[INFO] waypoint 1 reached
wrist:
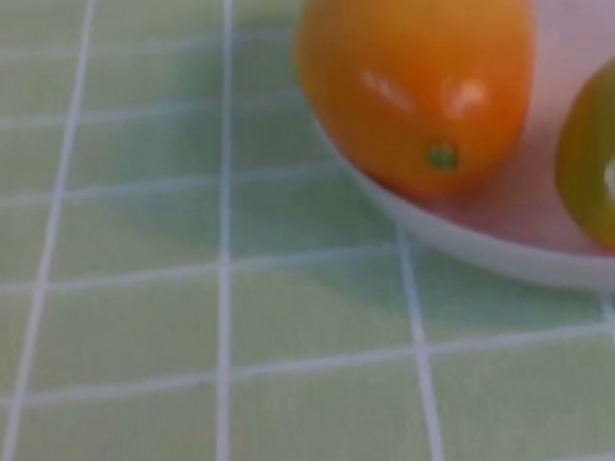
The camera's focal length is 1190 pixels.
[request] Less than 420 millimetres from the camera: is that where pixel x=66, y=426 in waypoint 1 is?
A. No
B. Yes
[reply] B
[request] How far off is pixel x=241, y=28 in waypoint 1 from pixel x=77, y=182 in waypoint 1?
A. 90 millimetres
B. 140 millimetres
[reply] A
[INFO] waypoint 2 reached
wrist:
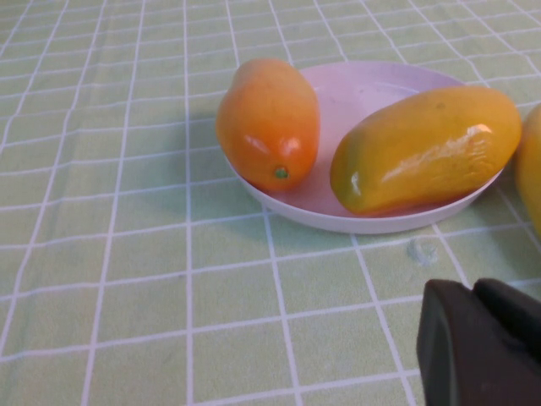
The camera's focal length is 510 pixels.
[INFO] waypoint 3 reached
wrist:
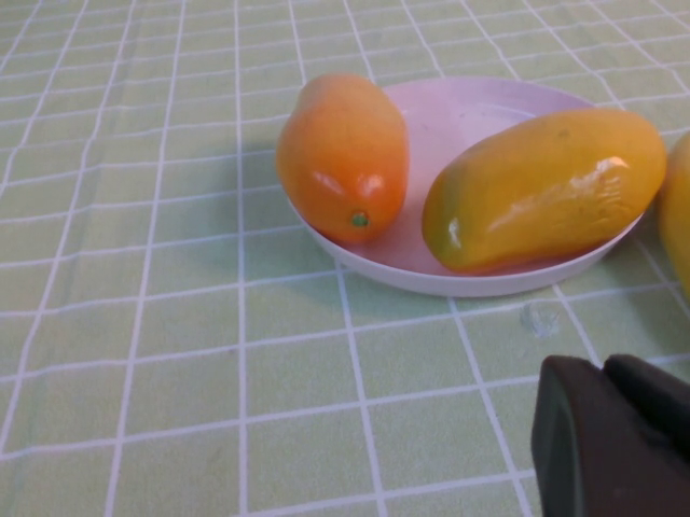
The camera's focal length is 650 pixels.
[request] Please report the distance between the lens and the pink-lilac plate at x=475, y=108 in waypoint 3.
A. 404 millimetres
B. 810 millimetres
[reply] A
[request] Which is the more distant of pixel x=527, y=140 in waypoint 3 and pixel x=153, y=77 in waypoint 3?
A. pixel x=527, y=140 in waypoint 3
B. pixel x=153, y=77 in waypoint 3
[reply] B
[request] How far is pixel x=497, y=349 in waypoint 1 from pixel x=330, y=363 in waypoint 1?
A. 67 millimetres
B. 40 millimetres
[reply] B
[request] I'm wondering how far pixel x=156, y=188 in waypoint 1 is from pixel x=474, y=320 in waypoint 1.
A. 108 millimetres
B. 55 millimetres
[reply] A
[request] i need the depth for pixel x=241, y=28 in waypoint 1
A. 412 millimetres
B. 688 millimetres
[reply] A
